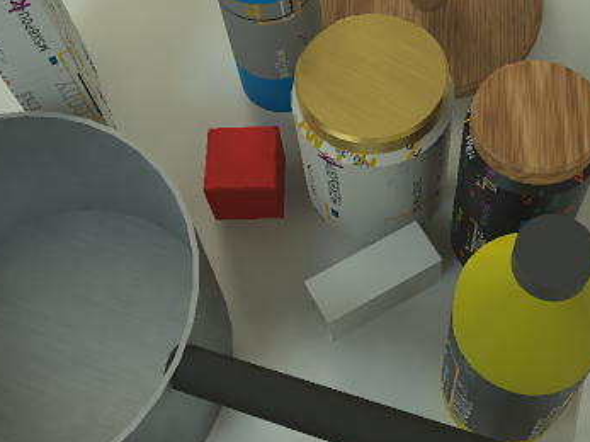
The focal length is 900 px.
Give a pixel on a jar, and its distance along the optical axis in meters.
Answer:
[524,152], 0.401 meters

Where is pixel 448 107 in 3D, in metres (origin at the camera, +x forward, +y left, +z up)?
(0.463, -0.080, 0.059)

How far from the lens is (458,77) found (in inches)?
22.70

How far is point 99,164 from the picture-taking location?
511mm

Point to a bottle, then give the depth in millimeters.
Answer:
(526, 330), 353 millimeters

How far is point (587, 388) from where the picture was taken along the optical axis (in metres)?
1.23

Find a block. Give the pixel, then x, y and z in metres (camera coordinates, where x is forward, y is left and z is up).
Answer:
(374,281), at (0.502, -0.045, -0.033)

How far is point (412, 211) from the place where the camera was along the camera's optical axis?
516 millimetres

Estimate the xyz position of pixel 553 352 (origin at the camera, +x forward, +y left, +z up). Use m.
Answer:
(0.358, -0.103, -0.052)

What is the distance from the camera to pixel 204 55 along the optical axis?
2.037 ft

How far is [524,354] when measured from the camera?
1.183 feet

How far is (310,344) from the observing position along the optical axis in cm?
52.8

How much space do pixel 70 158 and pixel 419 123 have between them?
0.20 meters

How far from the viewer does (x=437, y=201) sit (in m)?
0.54

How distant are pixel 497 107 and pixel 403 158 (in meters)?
0.06
